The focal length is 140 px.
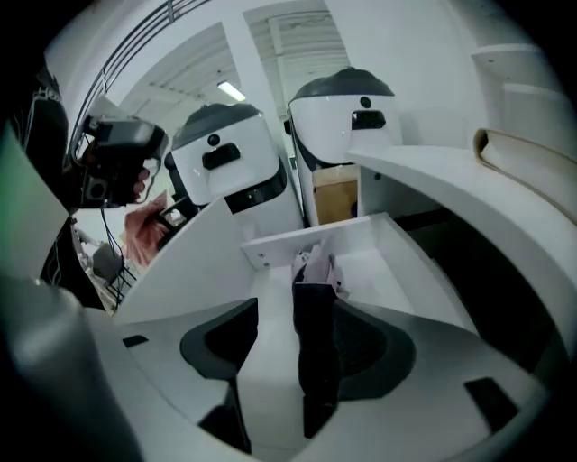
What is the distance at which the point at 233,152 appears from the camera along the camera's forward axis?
21.23 inches

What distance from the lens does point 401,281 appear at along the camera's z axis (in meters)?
0.184

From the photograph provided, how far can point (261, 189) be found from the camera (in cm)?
66.5

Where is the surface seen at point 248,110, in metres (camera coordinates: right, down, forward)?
(-0.195, -0.566, 0.493)

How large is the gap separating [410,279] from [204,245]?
1.051ft

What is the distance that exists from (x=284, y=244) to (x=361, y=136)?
0.586 meters

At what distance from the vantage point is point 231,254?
0.784 feet

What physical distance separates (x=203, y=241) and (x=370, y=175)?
300mm

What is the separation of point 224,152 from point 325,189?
19.42 inches

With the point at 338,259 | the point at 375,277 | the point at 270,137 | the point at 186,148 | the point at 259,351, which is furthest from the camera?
the point at 270,137

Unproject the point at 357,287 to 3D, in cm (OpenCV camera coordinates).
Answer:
(11.8, 9.8, 21.6)

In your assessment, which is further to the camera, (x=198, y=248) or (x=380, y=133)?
(x=380, y=133)

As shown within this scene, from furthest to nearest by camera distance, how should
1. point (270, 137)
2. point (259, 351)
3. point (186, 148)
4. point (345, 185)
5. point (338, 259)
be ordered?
point (270, 137) > point (186, 148) > point (345, 185) > point (338, 259) > point (259, 351)

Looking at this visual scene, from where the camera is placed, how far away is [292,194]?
0.796 meters

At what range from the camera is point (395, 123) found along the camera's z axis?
1.439 feet

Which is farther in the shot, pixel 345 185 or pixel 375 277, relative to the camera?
pixel 345 185

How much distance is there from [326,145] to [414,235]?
1.612ft

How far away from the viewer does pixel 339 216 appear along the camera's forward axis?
0.401 m

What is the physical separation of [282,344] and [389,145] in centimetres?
82.4

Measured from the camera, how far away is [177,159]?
498mm

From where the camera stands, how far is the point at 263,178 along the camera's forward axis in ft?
2.104

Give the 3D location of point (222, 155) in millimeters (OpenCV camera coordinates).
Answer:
(-308, -346, 531)

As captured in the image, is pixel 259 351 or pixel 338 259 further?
pixel 338 259
